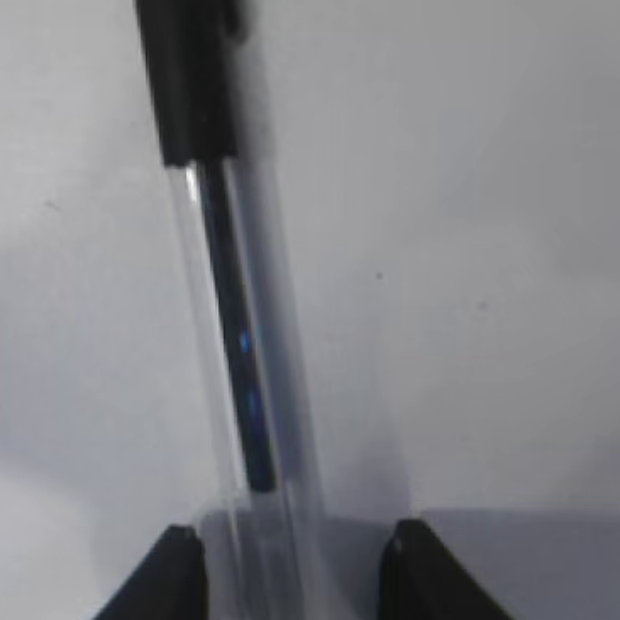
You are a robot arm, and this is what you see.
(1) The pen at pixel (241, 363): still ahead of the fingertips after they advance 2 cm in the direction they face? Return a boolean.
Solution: False
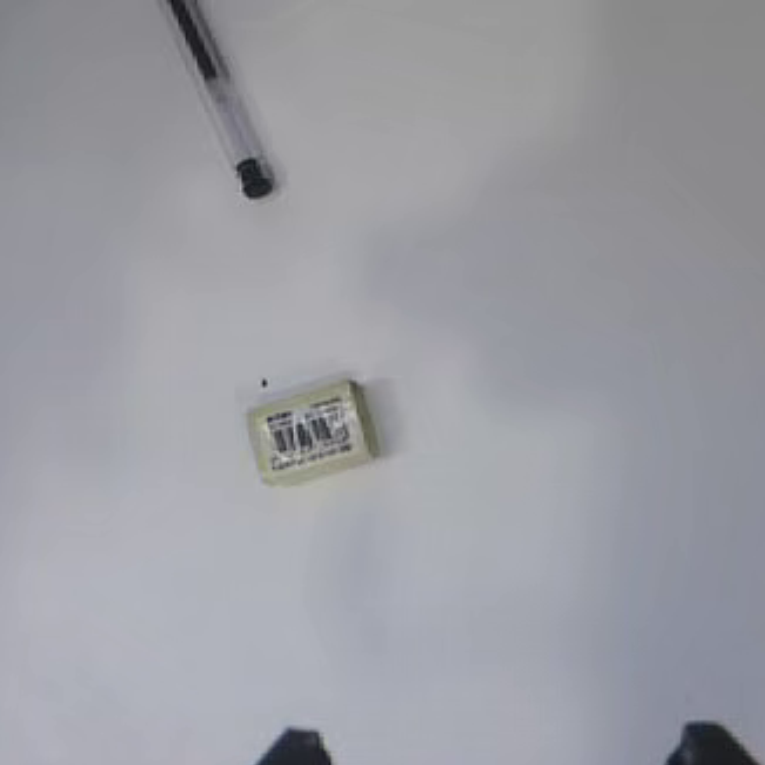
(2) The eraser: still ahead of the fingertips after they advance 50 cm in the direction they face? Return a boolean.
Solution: False
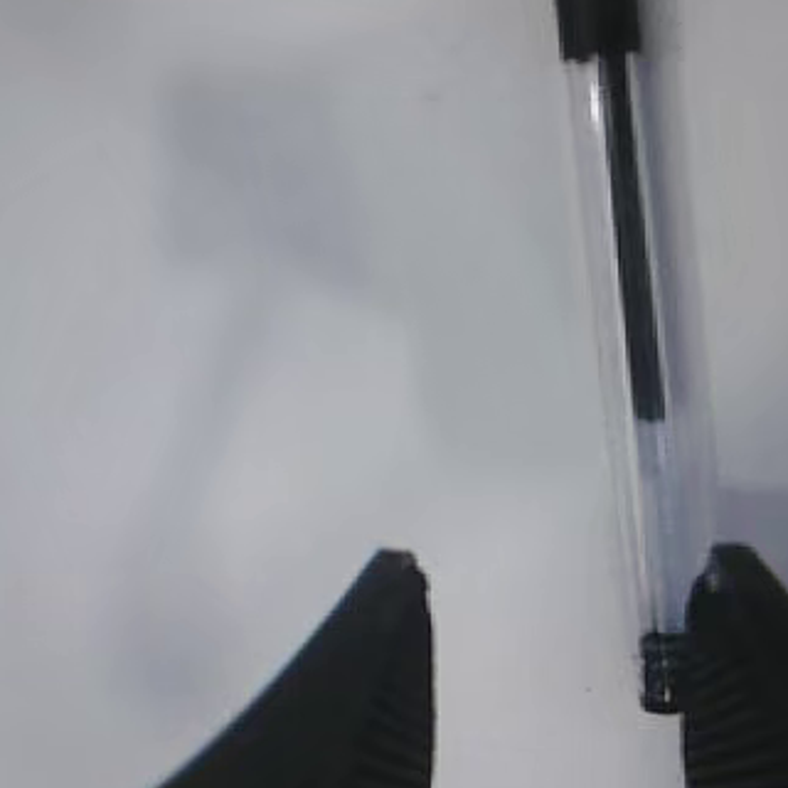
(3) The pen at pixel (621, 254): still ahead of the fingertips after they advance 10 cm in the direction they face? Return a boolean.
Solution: False
